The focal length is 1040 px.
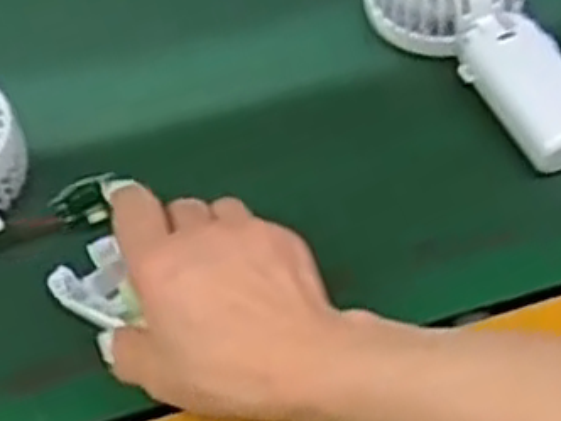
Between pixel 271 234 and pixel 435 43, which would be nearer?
pixel 271 234

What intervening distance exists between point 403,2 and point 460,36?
3.8 cm

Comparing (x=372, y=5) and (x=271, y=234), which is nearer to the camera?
(x=271, y=234)

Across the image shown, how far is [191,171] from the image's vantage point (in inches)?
23.88

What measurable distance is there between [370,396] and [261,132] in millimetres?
279

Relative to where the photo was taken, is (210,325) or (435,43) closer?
(210,325)

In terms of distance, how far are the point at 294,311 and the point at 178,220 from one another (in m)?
0.082

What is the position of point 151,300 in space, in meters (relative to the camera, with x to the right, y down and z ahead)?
(-0.048, 0.034, 0.399)

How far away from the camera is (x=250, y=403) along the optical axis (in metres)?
0.373

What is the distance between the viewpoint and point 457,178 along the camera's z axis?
1.780ft

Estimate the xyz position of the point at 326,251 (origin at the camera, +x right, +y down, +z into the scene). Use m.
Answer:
(0.025, 0.022, 0.558)

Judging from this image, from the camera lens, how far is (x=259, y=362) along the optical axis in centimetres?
37.4

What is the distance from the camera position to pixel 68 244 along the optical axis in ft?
1.665

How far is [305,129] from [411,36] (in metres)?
0.080

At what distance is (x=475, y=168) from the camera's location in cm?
53.9

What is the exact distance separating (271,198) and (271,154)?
3.0 cm

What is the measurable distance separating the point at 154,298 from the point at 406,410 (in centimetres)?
10.7

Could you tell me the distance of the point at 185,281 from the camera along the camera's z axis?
1.298ft

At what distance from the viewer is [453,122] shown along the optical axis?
55.4cm

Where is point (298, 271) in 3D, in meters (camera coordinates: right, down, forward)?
(0.007, 0.024, 0.410)

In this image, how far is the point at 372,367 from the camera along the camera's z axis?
358 mm
